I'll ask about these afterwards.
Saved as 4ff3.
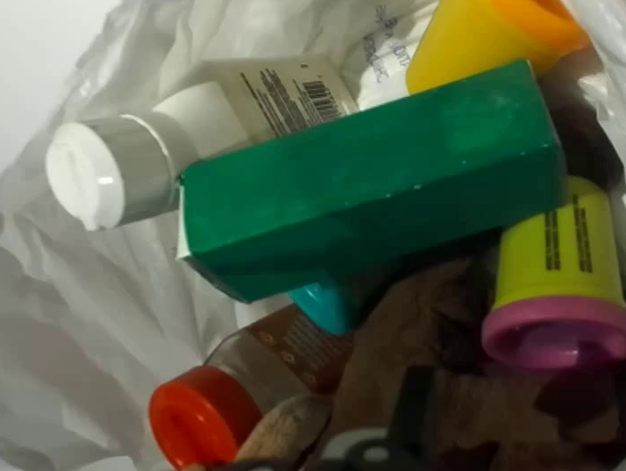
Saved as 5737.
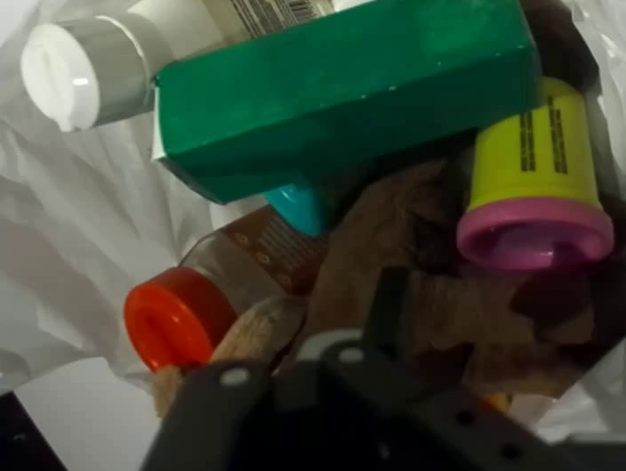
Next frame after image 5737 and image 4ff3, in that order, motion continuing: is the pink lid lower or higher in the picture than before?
Lower

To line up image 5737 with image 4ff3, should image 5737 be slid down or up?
Down

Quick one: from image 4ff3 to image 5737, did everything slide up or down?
Up

